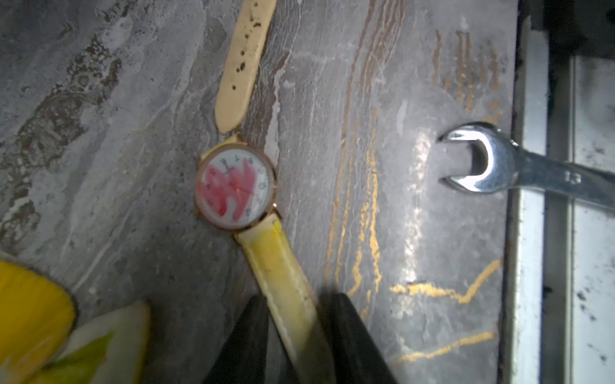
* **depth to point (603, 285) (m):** 0.10
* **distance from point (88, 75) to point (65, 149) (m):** 0.03
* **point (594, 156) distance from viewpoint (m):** 0.10
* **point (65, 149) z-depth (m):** 0.11
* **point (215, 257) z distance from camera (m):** 0.11
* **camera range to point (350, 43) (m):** 0.11
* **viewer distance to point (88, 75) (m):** 0.12
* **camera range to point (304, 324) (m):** 0.10
